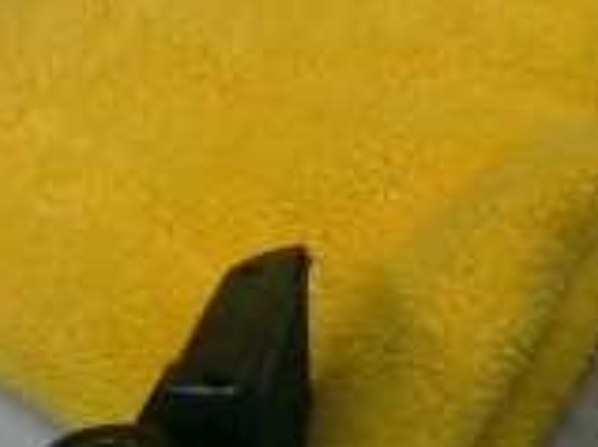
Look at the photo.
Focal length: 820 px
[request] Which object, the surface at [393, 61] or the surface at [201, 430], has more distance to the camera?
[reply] The surface at [393, 61]
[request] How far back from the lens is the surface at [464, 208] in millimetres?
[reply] 101 millimetres
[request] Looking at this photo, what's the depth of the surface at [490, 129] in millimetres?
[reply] 119 millimetres
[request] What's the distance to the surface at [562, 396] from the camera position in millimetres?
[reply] 107 millimetres
